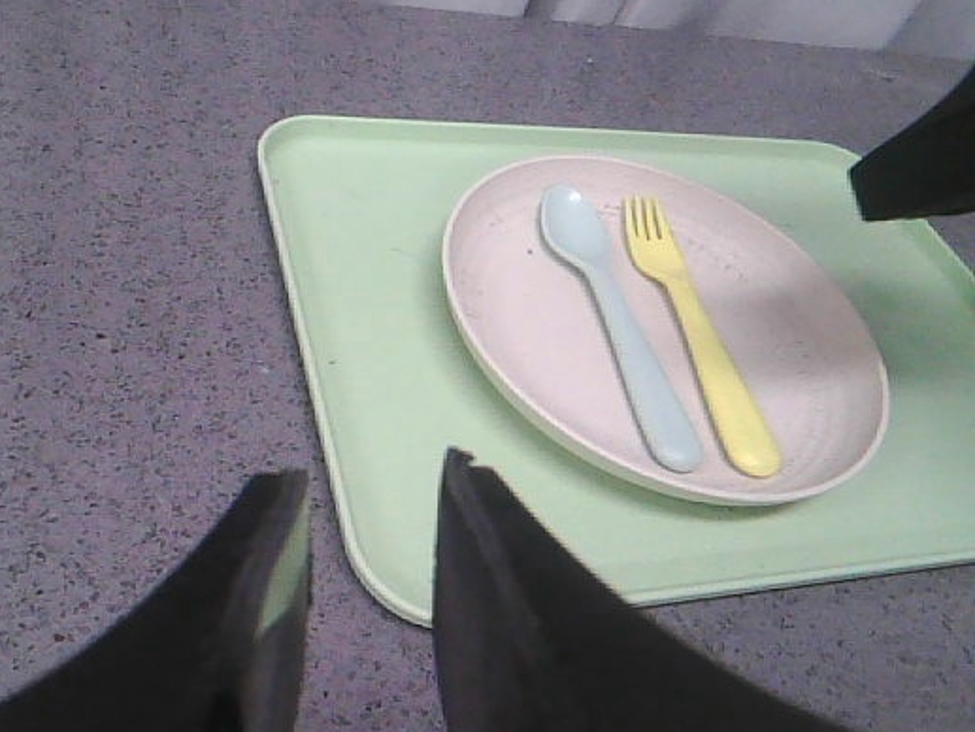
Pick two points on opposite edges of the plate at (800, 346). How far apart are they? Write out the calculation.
True size: about 19.6 cm
Opposite edges: (447, 223), (879, 439)
Size in pixels = sqrt((879 - 447)^2 + (439 - 223)^2) = 483 px
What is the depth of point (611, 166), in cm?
46.7
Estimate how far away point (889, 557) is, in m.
0.366
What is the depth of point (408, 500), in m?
0.333
